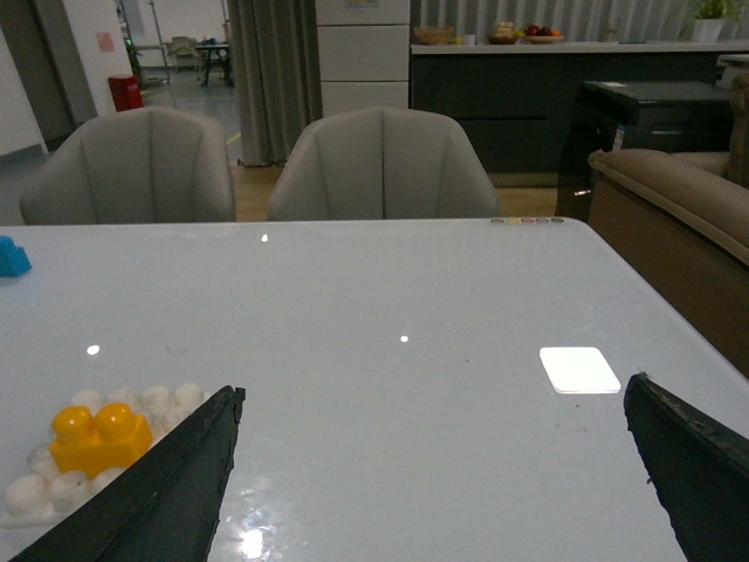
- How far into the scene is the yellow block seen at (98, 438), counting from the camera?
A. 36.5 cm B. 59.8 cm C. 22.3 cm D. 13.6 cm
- A.
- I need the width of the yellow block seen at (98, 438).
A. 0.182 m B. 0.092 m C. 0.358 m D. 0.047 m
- D.
